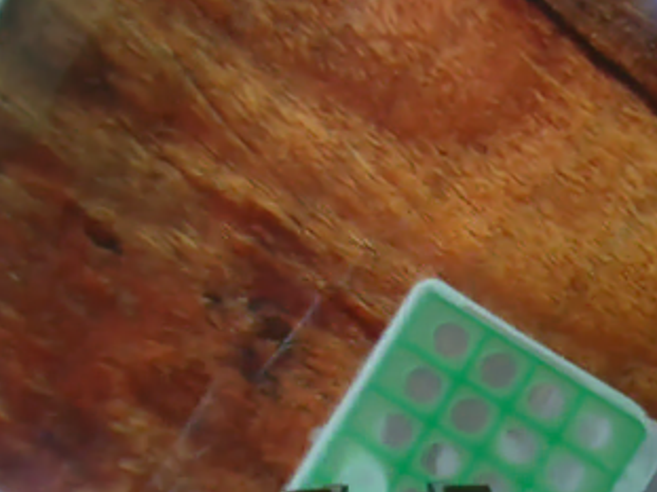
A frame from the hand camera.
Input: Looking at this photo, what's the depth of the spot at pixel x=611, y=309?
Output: approx. 42.9 cm
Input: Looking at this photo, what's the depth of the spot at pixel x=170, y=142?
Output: approx. 44.4 cm
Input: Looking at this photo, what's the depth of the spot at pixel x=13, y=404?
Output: approx. 45.1 cm
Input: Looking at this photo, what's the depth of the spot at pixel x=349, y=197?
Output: approx. 43.8 cm
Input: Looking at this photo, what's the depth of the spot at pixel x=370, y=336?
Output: approx. 43.8 cm
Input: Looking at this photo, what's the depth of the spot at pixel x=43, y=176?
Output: approx. 44.9 cm
